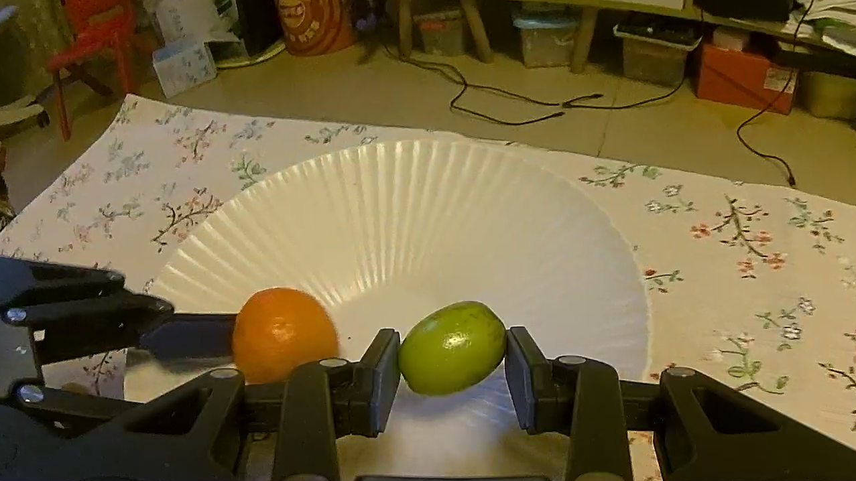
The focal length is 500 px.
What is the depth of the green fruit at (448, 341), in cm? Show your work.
Real size ≈ 2.4 cm
Opposite edges: (434, 312), (471, 386)
Apparent size = √((471 − 434)² + (386 − 312)²) = 83 px
Distance = focal length × real size ÷ apparent size = 500 × 2.4 ÷ 83 = 14.5 cm
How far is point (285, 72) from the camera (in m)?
1.29
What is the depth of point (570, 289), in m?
0.20
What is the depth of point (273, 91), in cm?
120.7
